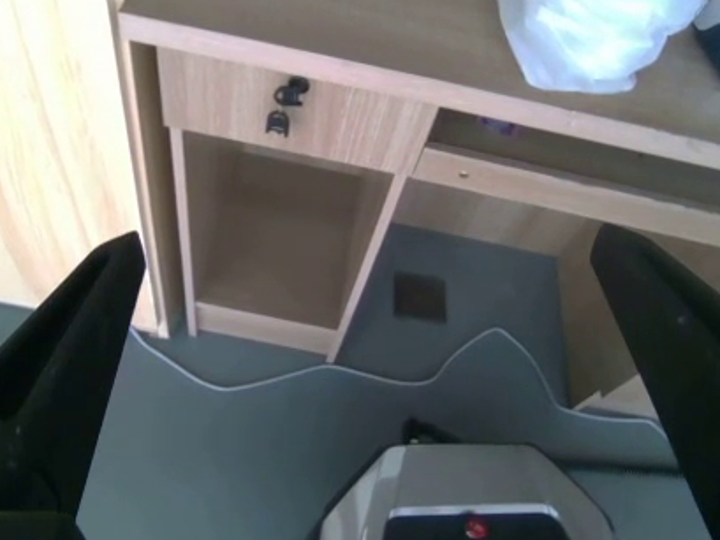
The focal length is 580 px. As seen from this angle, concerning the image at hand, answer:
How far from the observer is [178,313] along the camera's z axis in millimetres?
1035

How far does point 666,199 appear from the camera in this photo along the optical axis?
65.2cm

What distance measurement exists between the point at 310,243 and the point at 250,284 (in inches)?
5.67

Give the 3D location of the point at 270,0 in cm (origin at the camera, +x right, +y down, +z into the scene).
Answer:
(-8.9, -26.4, 55.6)

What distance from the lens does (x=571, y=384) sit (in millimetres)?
1121

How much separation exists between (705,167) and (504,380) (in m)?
0.559

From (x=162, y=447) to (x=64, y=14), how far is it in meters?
0.689

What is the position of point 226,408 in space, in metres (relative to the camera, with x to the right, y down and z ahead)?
(-0.237, 0.246, 0.994)

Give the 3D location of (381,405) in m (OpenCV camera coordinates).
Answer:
(0.036, 0.247, 1.049)

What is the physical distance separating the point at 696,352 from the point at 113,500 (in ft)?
3.161

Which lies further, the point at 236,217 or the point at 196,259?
the point at 236,217

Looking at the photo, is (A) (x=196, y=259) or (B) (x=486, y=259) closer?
(A) (x=196, y=259)

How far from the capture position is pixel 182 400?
986 mm

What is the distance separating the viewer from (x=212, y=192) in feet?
2.971

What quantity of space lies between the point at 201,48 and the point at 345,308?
0.492 m

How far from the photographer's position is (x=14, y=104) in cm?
60.5

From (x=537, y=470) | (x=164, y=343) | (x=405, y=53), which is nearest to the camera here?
(x=405, y=53)

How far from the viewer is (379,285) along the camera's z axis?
3.892ft

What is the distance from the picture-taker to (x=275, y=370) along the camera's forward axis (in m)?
1.049

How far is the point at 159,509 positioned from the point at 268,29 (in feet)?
2.435

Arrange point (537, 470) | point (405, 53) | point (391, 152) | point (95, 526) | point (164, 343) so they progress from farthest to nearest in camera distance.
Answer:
1. point (164, 343)
2. point (95, 526)
3. point (537, 470)
4. point (391, 152)
5. point (405, 53)

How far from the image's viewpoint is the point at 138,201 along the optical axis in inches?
28.31
